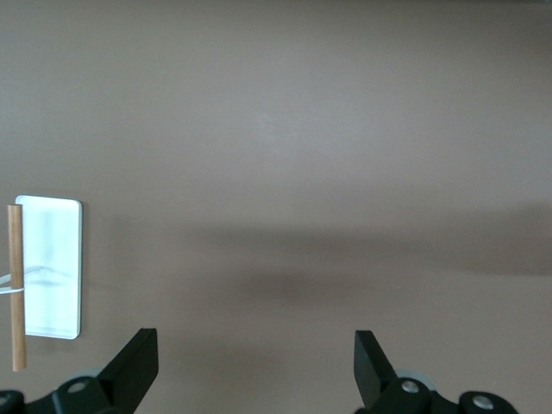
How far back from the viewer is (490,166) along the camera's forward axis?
0.507 metres

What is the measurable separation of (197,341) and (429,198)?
44.5 cm

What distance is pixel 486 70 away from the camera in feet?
1.611

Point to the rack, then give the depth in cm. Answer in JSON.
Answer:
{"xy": [47, 266], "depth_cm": 55.6}

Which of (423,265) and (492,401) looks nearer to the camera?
(492,401)

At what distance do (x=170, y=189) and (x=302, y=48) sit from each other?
299mm

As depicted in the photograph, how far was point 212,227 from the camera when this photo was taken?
54.0 centimetres

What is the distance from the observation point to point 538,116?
0.494 m

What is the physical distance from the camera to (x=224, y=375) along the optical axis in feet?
1.870

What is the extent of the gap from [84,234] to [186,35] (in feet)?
1.181

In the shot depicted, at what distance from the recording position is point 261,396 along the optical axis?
1.874 ft

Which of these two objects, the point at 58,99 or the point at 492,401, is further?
the point at 58,99

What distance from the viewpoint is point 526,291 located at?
526 mm

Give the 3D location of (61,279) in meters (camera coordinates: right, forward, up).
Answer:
(-0.364, 0.556, -0.115)

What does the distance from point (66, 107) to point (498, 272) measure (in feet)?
2.412

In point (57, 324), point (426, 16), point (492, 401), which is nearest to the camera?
point (492, 401)

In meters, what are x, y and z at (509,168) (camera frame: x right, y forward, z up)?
(0.352, 0.506, 0.064)

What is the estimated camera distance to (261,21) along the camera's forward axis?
50.0 centimetres
